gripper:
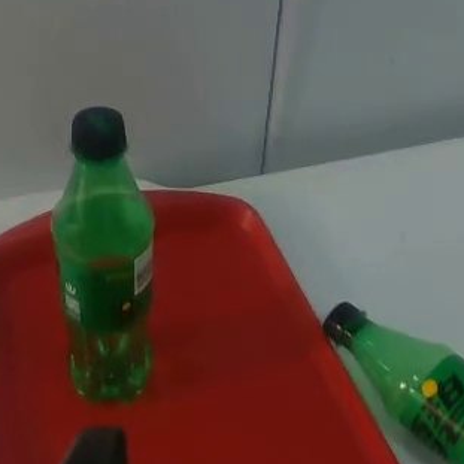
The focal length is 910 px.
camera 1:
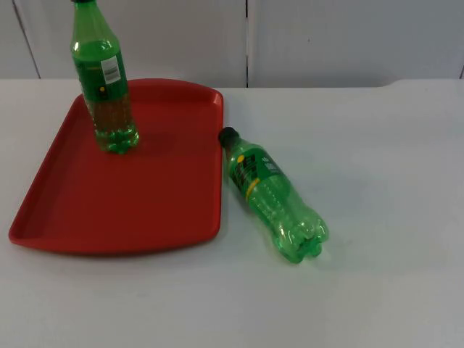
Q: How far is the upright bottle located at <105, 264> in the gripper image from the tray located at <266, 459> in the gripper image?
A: 190 mm.
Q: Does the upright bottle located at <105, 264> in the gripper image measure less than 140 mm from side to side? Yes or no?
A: Yes.
